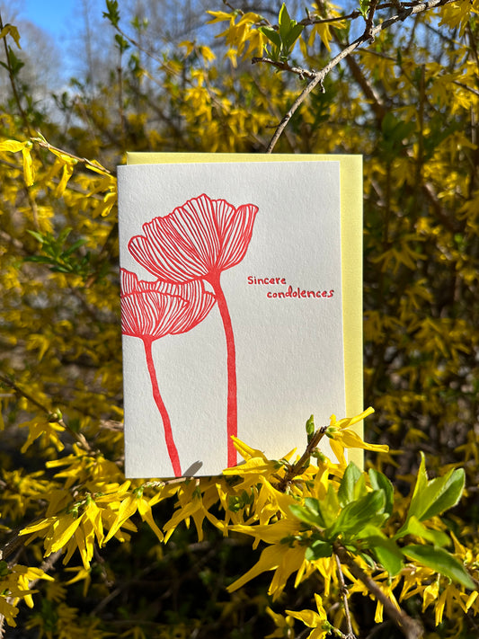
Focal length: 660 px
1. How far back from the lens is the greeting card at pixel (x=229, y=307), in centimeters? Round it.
31 centimeters
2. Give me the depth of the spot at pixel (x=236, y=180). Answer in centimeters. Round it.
30 centimeters
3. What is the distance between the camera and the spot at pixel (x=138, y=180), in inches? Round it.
12 inches
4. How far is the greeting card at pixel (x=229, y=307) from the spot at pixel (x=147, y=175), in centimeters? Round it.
7 centimeters
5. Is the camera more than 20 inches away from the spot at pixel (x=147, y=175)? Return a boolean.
false
